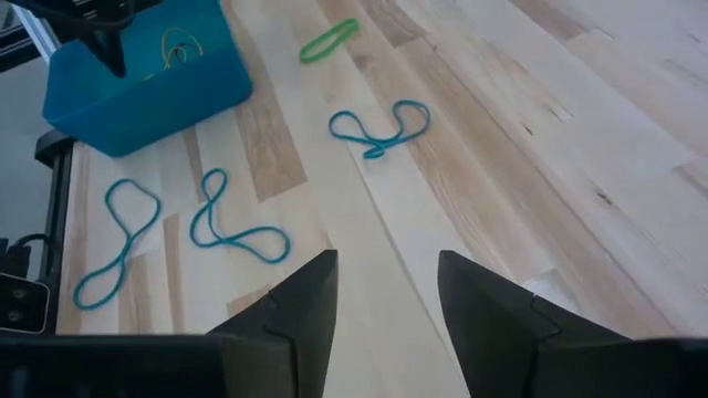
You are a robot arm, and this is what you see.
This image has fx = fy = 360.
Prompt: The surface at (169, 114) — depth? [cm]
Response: 35.3 centimetres

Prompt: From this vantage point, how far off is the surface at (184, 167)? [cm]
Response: 34.8 centimetres

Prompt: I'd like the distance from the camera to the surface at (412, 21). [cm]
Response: 38.9 centimetres

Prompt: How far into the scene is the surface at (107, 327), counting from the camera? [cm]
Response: 28.0 centimetres

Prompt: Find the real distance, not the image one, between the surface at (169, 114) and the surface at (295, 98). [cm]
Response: 12.5 centimetres

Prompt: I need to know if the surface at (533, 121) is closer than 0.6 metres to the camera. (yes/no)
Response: yes

